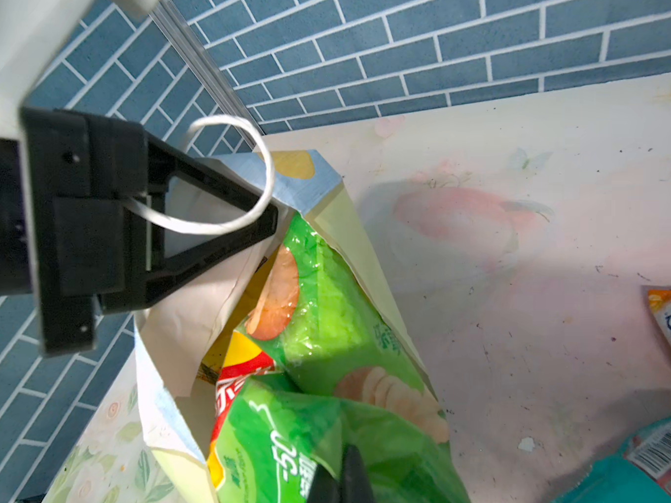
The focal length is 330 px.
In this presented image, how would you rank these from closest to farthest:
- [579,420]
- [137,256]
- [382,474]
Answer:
1. [382,474]
2. [137,256]
3. [579,420]

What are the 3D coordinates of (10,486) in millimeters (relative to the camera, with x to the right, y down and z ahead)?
(-483, 325, 473)

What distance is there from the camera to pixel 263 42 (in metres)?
0.59

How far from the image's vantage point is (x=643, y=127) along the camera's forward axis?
1.168 ft

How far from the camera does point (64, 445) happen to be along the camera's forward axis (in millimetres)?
527

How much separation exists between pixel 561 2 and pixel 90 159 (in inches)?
19.39

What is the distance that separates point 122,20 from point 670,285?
2.567 feet

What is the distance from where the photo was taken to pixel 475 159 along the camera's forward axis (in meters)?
0.44

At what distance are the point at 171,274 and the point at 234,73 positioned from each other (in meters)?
0.65

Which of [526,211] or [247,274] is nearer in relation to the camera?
[247,274]

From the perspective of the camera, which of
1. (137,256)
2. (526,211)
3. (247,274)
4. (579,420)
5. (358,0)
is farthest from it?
(358,0)

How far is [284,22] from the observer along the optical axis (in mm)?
547

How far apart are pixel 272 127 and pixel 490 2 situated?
1.571 ft

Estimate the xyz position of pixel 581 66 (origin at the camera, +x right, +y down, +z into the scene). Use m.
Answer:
(0.305, -0.214, 0.427)

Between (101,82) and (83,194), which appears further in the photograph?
(101,82)

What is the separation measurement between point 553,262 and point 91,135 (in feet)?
1.19

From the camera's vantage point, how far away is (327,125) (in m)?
0.69

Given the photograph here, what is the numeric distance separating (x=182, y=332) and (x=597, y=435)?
0.29 metres

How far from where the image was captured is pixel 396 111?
1.954 feet

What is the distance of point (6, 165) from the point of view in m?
0.10

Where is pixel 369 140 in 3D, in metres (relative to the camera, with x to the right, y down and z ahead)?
(0.056, -0.168, 0.560)

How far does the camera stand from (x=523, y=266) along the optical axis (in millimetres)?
332

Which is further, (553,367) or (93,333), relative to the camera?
(553,367)
